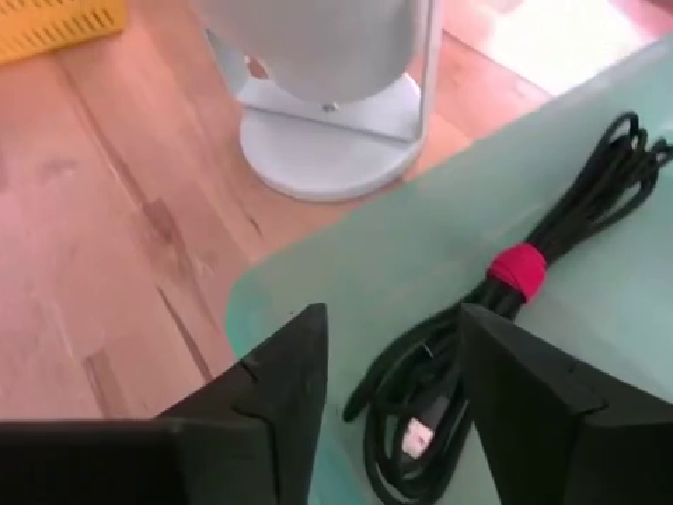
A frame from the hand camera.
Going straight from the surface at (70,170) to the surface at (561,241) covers 26 cm.
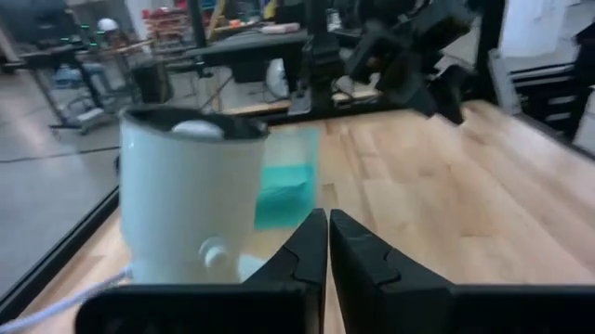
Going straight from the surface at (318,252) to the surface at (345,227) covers 2 cm.
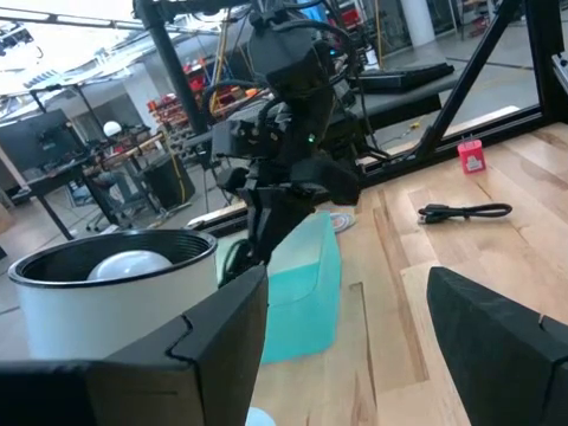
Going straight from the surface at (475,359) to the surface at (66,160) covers 400 cm.
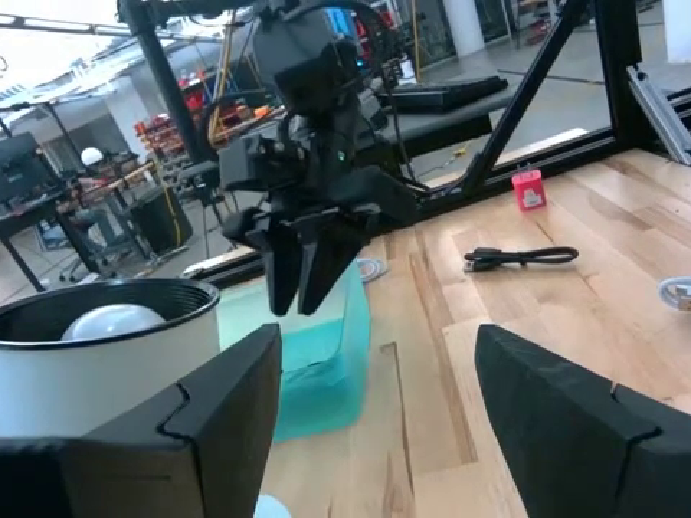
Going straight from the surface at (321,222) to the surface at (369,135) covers 9 cm.
